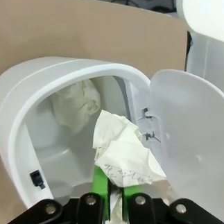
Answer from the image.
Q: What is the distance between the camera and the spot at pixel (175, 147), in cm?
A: 19.1 cm
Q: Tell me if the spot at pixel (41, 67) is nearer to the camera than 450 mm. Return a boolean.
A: true
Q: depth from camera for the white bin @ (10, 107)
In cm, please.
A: 16.1 cm
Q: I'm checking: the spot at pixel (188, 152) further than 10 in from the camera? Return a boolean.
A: false
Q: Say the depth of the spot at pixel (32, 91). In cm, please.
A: 15.4 cm
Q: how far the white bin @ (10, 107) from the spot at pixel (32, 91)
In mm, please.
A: 22 mm
